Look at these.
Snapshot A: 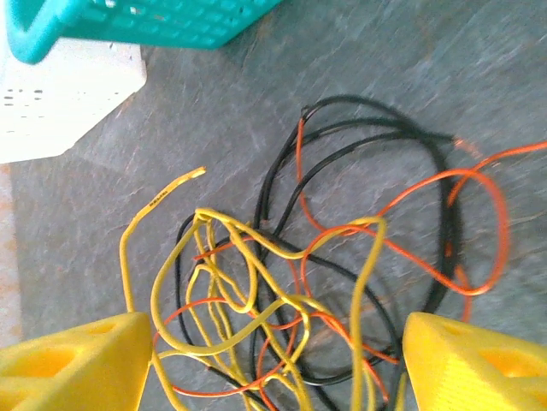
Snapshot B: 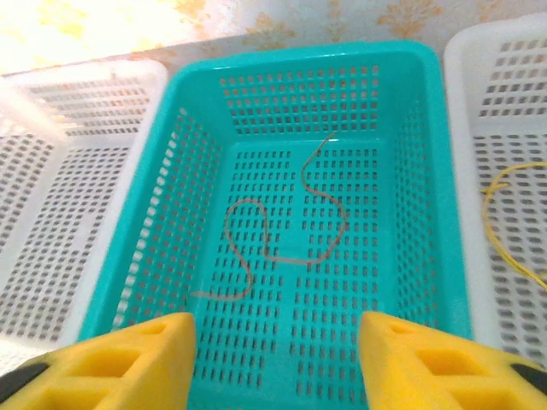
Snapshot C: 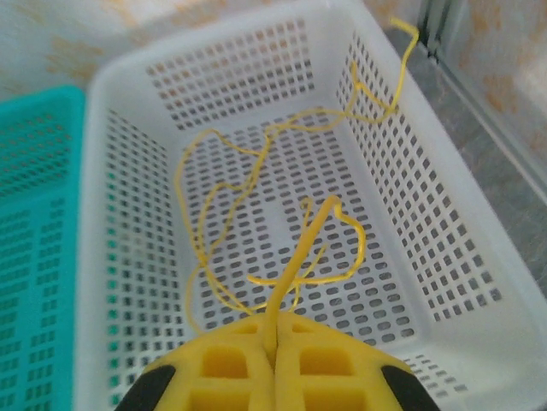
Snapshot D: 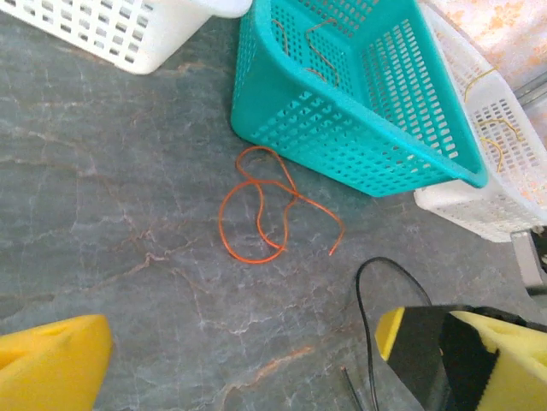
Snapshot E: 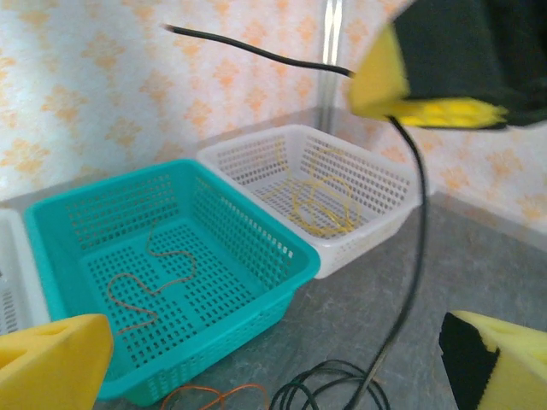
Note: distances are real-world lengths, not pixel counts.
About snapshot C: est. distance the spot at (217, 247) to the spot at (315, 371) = 10 in
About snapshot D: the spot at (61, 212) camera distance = 8 in
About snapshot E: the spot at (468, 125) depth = 6 in
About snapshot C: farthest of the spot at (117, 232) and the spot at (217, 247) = the spot at (217, 247)
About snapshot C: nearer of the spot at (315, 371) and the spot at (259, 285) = the spot at (315, 371)
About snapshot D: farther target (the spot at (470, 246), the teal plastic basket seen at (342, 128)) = the spot at (470, 246)
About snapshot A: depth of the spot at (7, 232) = 23 in
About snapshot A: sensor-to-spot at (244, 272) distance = 8 in
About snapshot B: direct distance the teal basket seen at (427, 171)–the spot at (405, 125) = 3 in
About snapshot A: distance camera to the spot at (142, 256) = 11 in
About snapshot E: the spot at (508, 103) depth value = 5 in
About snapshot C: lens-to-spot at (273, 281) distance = 11 in
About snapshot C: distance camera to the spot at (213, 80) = 14 in
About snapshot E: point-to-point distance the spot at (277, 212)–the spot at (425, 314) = 9 in
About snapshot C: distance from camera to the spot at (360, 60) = 12 in
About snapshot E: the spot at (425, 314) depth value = 17 in
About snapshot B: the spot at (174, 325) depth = 3 in
